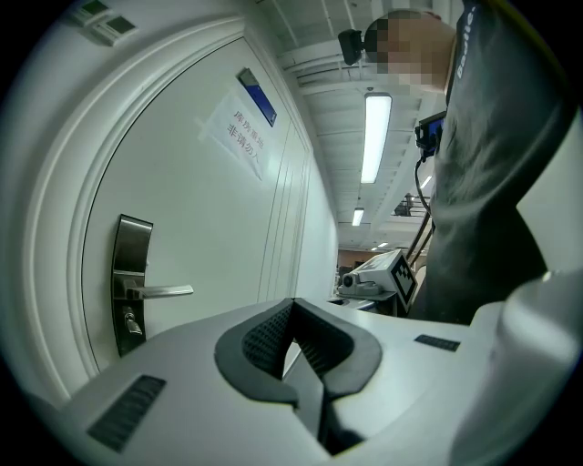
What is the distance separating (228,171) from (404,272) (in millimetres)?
500

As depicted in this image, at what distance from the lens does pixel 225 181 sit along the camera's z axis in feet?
1.291

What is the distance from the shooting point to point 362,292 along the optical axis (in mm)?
162

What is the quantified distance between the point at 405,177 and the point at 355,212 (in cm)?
130.6

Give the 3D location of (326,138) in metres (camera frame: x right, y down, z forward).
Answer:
(0.434, -1.179, 1.504)

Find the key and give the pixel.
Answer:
(133, 321)

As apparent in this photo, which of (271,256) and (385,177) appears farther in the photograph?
(385,177)

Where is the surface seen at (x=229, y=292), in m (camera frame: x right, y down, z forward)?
(-0.216, 0.208, 0.427)

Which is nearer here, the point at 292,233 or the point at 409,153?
the point at 292,233

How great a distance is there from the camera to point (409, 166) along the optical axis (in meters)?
1.354

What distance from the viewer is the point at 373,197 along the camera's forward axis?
268.2cm

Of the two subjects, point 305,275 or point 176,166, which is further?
point 305,275

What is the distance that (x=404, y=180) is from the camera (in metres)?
1.656

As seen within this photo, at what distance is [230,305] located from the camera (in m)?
0.432

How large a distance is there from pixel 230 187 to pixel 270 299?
0.574 metres

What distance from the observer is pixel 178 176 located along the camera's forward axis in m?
0.256

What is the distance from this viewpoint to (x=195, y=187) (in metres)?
0.304

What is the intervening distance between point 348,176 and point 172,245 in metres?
2.492
